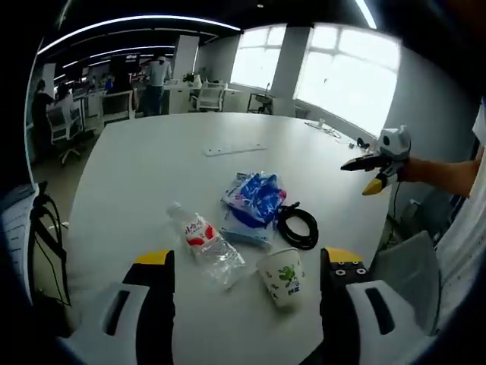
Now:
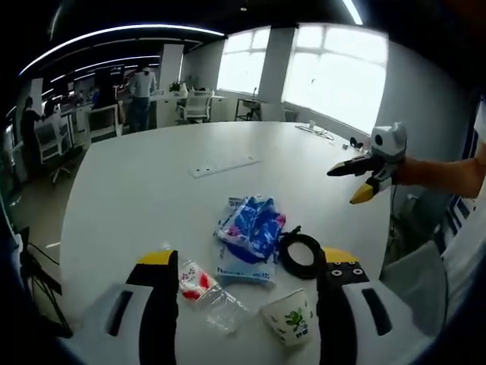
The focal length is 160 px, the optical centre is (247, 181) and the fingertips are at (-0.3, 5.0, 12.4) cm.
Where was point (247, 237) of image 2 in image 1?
[250, 201]
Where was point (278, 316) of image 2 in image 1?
[272, 271]
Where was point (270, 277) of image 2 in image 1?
[268, 240]
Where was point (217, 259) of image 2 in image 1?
[222, 221]
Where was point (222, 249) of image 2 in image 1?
[227, 213]
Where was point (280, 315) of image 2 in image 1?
[274, 269]
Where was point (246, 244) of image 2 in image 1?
[249, 208]
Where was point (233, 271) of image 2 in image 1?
[235, 231]
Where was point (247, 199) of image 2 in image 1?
[252, 175]
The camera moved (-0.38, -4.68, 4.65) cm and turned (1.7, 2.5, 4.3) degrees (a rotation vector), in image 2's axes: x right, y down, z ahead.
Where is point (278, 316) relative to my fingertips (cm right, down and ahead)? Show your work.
In image 1: (272, 271)
Lens distortion: too large to triangulate
Estimated depth: about 14.9 cm
Right of the camera: about 4.0 cm
Down from the camera: about 17.6 cm
From the fingertips = (right, down, depth) - fingertips = (4.0, 17.6, 14.9) - (-0.3, 5.0, 12.4) = (4.3, 12.6, 2.5) cm
If I closed now, would that point be between the fingertips? no
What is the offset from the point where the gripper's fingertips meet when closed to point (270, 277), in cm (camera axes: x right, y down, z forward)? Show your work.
In image 1: (268, 240)
Lens distortion: too large to triangulate
Estimated depth: about 23.5 cm
Right of the camera: about 4.0 cm
Down from the camera: about 16.5 cm
From the fingertips = (right, down, depth) - fingertips = (4.0, 16.5, 23.5) - (-0.3, 5.0, 12.4) = (4.3, 11.5, 11.1) cm
If I closed now, would that point be between the fingertips? no
